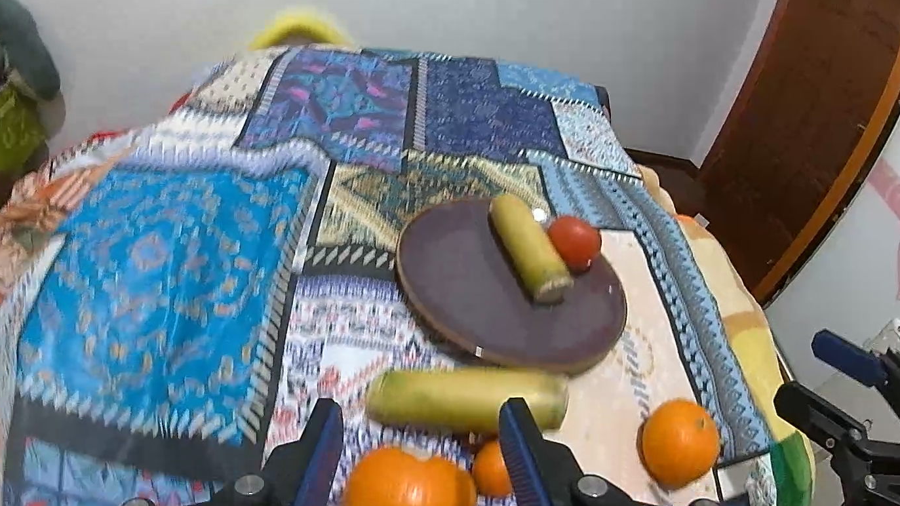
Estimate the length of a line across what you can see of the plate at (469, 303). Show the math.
Physical span ~ 18.4 cm
Edges: (400, 237), (615, 343)
Apparent span = sqrt((615 - 400)**2 + (343 - 237)**2) = 240 px
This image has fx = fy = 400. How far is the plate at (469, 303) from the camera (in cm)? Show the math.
Depth = focal length * physical span / apparent span = 400 * 18.4 / 240 = 30.7 cm
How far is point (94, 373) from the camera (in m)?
0.199
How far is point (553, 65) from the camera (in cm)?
129.8
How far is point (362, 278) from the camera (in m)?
0.296
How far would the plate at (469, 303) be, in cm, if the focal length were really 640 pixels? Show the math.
Depth = focal length * physical span / apparent span = 640 * 18.4 / 240 = 49.1 cm
